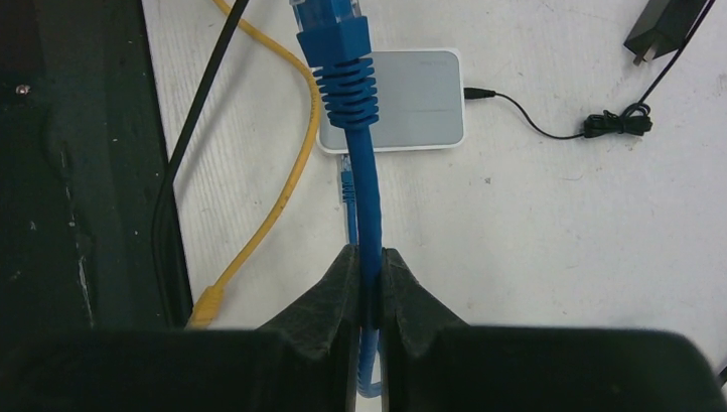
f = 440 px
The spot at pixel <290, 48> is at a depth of 306 millimeters.
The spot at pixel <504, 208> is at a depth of 327 millimeters.
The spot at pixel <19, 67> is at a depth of 285 millimeters.
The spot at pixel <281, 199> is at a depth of 258 millimeters.
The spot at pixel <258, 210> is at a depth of 306 millimeters.
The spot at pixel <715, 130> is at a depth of 349 millimeters.
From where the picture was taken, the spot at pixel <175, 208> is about 299 millimeters away.
